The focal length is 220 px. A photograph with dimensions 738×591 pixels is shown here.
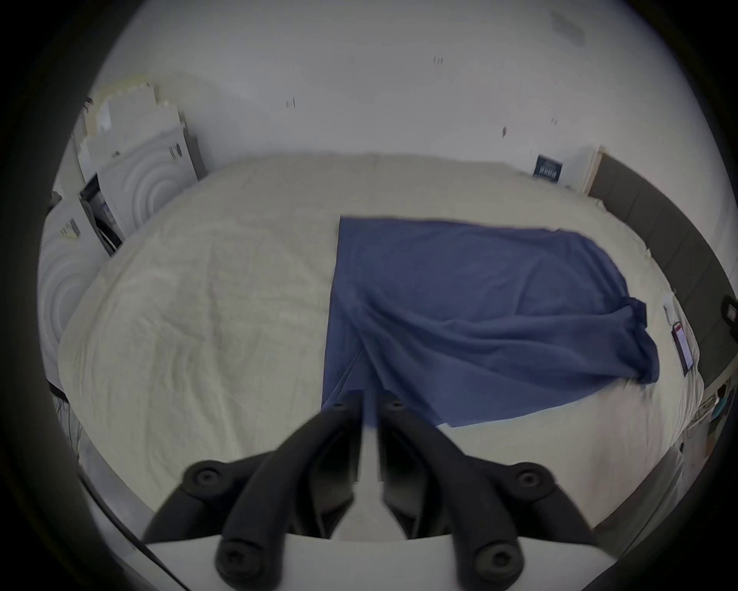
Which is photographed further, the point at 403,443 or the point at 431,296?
the point at 431,296

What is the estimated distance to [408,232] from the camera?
24.6cm

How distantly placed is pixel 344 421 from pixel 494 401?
0.476 feet

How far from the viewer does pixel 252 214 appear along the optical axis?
0.278 metres

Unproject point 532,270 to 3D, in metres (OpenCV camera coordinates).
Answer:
(0.200, -0.032, 0.220)

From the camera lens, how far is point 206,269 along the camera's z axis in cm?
22.4

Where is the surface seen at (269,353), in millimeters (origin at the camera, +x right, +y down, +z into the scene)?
(-89, 51, 177)

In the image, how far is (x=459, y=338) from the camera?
0.177 metres

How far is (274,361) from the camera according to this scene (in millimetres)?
173

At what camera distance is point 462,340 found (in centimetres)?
17.6

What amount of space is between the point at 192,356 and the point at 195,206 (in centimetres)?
30.7

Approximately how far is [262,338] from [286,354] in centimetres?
3.0

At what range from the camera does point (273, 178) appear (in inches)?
13.30

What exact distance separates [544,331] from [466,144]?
1.882ft

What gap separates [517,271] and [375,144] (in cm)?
44.5

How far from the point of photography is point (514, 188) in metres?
0.368

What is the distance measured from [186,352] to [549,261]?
17.90 inches

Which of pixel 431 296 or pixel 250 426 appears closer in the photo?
pixel 250 426

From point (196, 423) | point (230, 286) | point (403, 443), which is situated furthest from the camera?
point (230, 286)

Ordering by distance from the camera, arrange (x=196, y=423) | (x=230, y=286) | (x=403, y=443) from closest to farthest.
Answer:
(x=403, y=443)
(x=196, y=423)
(x=230, y=286)

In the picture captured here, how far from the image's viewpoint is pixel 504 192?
34.7cm

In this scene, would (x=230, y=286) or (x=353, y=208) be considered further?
(x=353, y=208)

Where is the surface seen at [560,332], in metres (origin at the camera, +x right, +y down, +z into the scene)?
(0.210, 0.040, 0.178)
